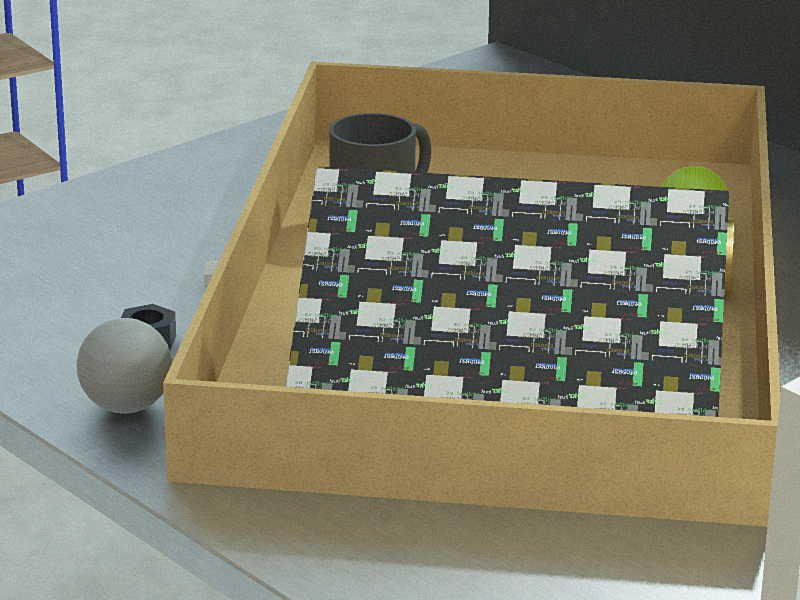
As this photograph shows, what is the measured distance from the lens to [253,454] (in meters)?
1.48

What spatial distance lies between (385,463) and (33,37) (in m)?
2.82

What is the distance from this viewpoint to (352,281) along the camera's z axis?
1.54 meters

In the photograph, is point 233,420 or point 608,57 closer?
point 233,420

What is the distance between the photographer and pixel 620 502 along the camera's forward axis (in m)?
1.46

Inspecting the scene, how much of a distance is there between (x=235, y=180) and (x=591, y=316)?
0.53 m

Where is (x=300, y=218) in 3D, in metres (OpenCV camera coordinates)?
(-0.083, -0.068, 1.872)

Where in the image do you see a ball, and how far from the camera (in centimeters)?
[123,365], 154.2 centimeters

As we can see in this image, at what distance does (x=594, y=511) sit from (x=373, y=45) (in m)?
2.73

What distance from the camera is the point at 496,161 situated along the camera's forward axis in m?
1.98

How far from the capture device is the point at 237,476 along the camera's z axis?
1.49 meters

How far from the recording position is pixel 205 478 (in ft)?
4.91

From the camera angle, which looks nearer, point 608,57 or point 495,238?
point 495,238

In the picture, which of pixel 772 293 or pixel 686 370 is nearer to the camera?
pixel 686 370

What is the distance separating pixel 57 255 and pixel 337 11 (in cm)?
253.9

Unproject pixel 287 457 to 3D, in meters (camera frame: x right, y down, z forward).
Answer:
(-0.074, 0.104, 1.481)

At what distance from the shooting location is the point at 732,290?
5.773 feet

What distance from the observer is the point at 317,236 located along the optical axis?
155.7 centimetres
